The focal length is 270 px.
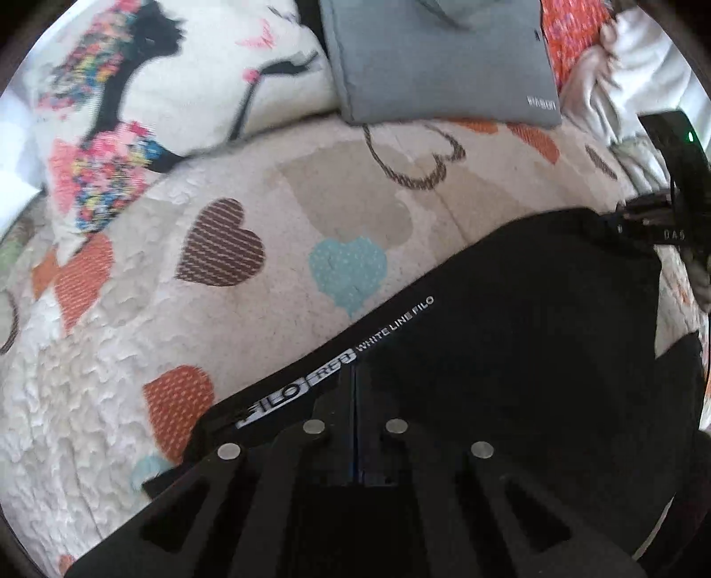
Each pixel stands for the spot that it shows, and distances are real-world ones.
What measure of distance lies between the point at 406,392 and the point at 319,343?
0.193 ft

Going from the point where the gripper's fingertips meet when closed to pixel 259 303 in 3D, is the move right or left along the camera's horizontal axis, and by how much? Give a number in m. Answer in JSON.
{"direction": "left", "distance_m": 0.061}

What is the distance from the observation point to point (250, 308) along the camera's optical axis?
6.60 inches

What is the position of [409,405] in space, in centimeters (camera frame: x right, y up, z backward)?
(2.8, -5.3, -12.8)

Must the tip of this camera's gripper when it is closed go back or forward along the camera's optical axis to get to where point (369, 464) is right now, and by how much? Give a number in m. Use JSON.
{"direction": "back", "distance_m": 0.065}

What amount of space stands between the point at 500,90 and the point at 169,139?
0.39 metres

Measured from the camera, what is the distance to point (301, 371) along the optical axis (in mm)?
148

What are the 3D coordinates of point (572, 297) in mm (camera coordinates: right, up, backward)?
(160, 1, -153)

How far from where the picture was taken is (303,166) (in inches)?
8.66

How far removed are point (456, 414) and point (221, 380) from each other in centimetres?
13.5

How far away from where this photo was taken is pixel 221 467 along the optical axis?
5.8 cm

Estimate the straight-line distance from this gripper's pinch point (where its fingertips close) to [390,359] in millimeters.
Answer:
24

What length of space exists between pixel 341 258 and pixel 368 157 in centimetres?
11.3

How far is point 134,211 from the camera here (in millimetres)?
189

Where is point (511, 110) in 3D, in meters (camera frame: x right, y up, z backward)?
(0.219, 0.262, -0.264)

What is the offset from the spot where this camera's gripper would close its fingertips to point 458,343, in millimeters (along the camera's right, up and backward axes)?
(59, 10, -14)

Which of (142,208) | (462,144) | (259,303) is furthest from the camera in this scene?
(462,144)

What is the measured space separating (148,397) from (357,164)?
0.814 feet

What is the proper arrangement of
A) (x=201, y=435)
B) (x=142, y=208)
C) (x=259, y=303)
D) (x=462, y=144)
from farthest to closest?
(x=462, y=144), (x=142, y=208), (x=259, y=303), (x=201, y=435)

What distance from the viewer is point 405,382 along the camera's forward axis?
0.444ft

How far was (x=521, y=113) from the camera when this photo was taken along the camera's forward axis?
10.58 inches

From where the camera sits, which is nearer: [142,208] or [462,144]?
[142,208]

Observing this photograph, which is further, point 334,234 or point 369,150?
point 369,150

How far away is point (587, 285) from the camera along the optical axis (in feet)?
0.51

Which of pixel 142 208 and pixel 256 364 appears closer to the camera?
pixel 256 364

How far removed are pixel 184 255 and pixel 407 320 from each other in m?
0.17

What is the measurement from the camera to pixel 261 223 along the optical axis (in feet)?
0.64
